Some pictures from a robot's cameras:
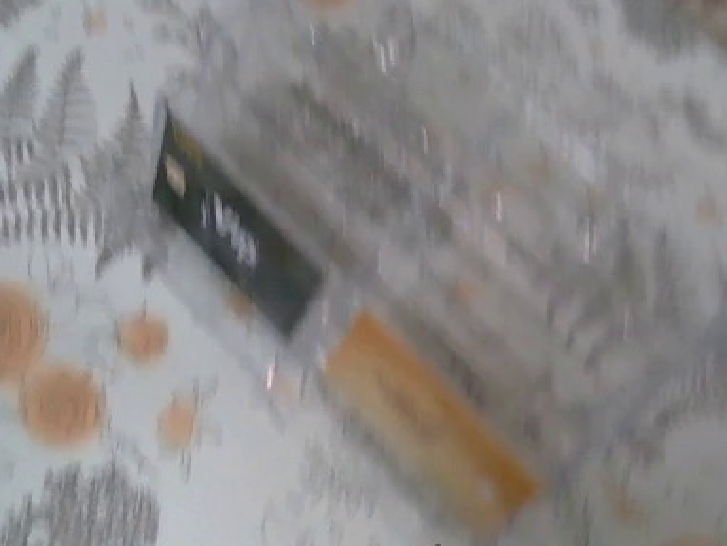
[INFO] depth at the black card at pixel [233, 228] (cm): 27.8
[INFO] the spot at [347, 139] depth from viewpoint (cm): 34.9
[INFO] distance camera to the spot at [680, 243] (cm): 36.3
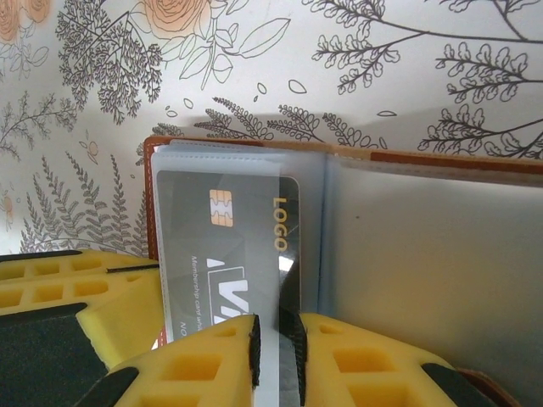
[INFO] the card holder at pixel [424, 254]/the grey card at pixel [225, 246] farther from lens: grey card
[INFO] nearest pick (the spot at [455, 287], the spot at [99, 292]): spot at [455, 287]
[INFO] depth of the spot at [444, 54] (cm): 8.1
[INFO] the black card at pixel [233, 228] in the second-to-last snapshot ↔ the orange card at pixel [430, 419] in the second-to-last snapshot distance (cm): 10.1
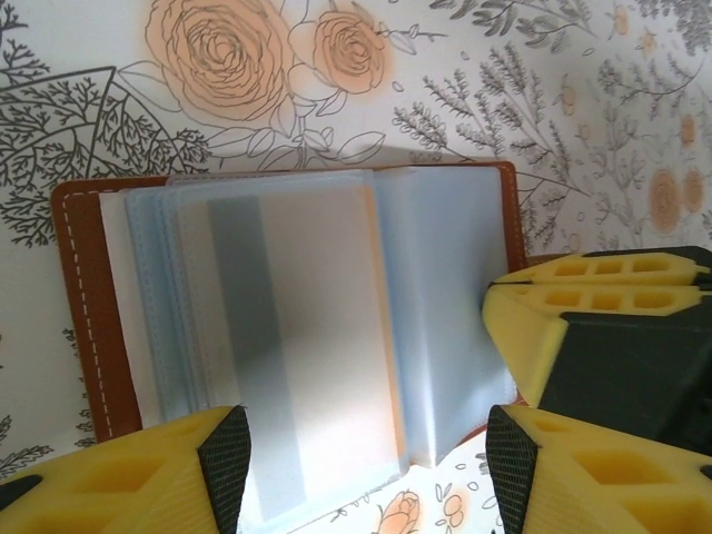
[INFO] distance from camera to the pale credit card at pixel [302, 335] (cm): 11.9
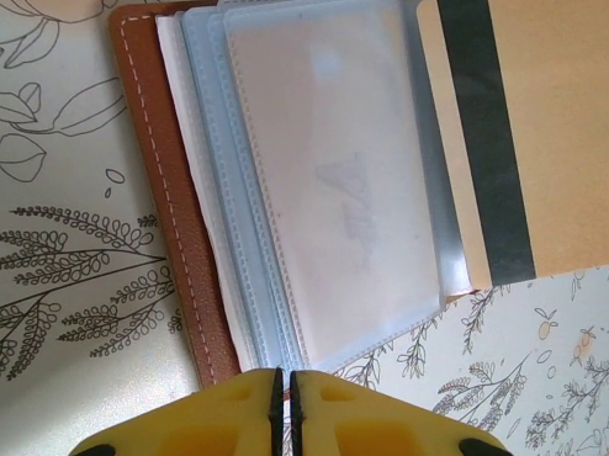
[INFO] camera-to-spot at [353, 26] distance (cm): 12.5
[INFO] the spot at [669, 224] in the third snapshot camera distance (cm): 26.1
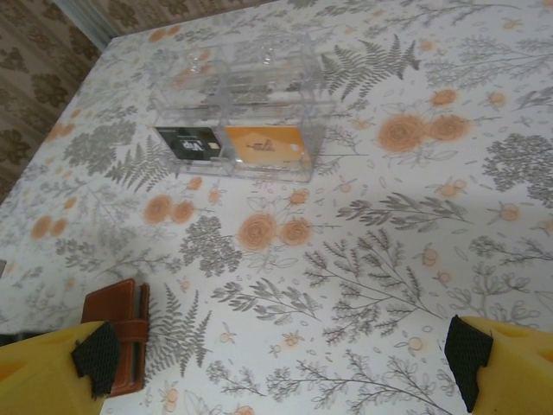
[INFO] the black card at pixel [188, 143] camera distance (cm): 40.0
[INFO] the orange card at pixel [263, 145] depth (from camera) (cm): 35.2
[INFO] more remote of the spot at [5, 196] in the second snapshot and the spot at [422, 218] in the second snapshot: spot at [5, 196] in the second snapshot
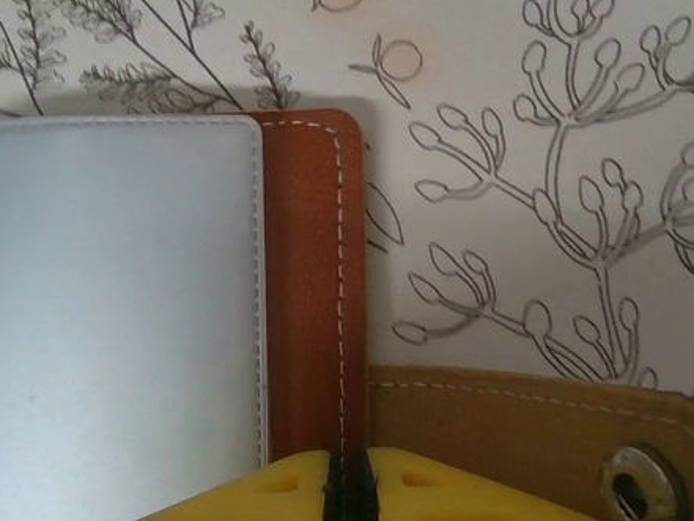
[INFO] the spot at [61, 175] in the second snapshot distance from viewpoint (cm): 19.0
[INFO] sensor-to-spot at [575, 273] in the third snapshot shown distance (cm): 15.5
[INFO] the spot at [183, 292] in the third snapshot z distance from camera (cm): 10.3
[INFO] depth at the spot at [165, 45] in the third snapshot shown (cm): 11.0
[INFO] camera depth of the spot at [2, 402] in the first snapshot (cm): 26.5
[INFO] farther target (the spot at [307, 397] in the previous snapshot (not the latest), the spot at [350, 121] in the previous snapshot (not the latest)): spot at [350, 121] in the previous snapshot (not the latest)
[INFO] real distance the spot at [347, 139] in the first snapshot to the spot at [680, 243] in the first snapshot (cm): 16.9
